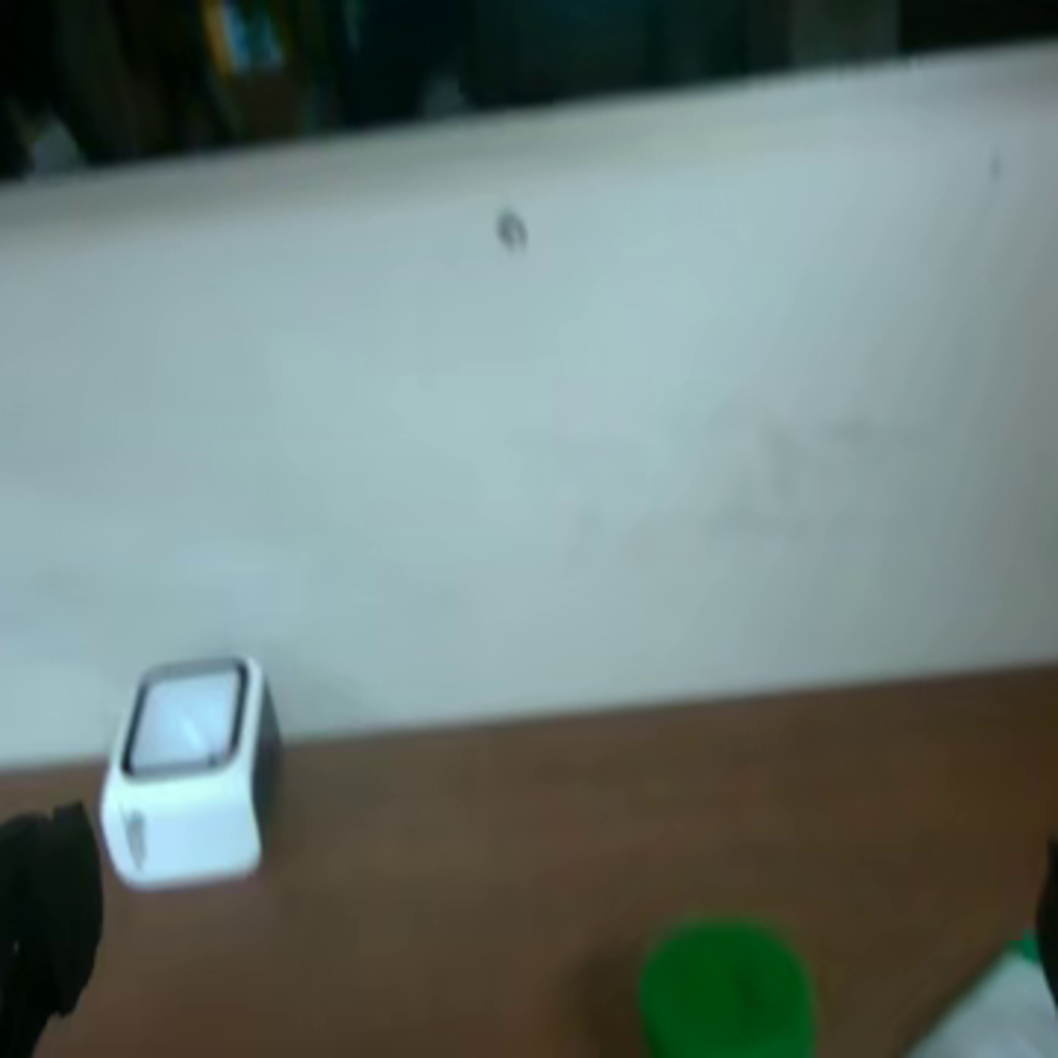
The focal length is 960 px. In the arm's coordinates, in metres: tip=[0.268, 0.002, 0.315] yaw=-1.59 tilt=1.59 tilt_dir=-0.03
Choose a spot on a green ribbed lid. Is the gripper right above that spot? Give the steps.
Green ribbed lid: pixel (724, 988)
Spot straight below the gripper: below the image
Offset right in the image ~ 0.036 m
Offset up in the image ~ 0.187 m
Image right, in the arm's axes = (cos(yaw), sin(yaw)) = (cos(-1.59), sin(-1.59)) = (-0.019, -1.000)
Image up, in the arm's axes = (-sin(yaw), cos(yaw)) = (1.000, -0.019)
Move = offset right * image right + offset up * image up = 0.036 * (-0.019, -1.000) + 0.187 * (1.000, -0.019) = (0.186, -0.040) m
Target = tip + move = (0.268, 0.002) + (0.186, -0.040) = (0.454, -0.038) m
Distance to move = sqrt(0.186**2 + (-0.040)**2) = 0.190 m
Lined up (within 0.02 m)? 0.190 >= 0.02, so no
